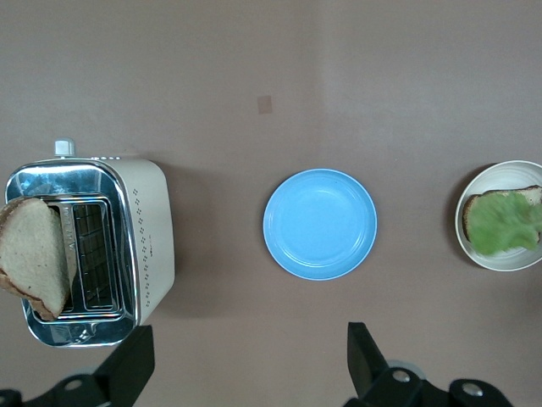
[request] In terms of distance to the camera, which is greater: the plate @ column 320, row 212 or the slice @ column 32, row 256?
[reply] plate
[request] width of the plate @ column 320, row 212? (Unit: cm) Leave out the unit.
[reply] 19.8
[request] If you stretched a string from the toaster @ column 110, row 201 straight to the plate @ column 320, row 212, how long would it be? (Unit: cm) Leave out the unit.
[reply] 33.8
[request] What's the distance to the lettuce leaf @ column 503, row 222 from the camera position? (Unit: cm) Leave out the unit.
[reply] 56.2
